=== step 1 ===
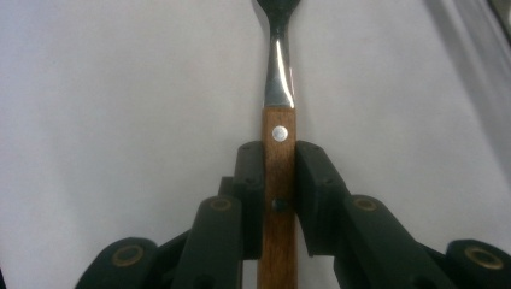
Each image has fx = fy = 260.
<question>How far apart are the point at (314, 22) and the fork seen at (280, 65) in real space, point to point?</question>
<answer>Close to 0.036m.</answer>
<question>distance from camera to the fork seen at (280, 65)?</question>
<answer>About 0.100m.</answer>
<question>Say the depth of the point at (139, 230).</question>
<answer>The camera is 0.114m from the point at (139, 230).</answer>
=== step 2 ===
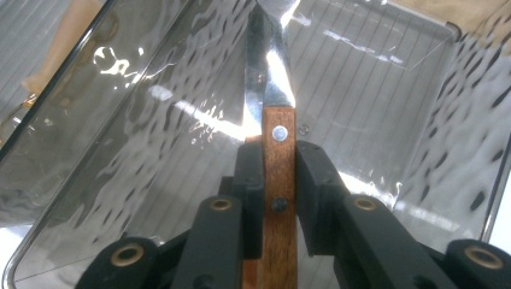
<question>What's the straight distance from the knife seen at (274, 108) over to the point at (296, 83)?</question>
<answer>My estimate is 0.110m.</answer>
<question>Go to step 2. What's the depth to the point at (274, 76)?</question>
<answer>Roughly 0.093m from the viewpoint.</answer>
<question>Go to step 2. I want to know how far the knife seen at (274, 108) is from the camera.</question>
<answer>0.088m.</answer>
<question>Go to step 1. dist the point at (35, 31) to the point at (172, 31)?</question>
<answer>approx 0.064m</answer>
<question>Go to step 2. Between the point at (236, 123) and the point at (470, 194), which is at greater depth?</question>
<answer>It would be the point at (236, 123).</answer>
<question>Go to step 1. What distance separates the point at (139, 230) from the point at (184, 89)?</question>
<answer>Roughly 0.065m in a straight line.</answer>
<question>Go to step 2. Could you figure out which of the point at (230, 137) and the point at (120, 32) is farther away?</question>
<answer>It's the point at (230, 137).</answer>
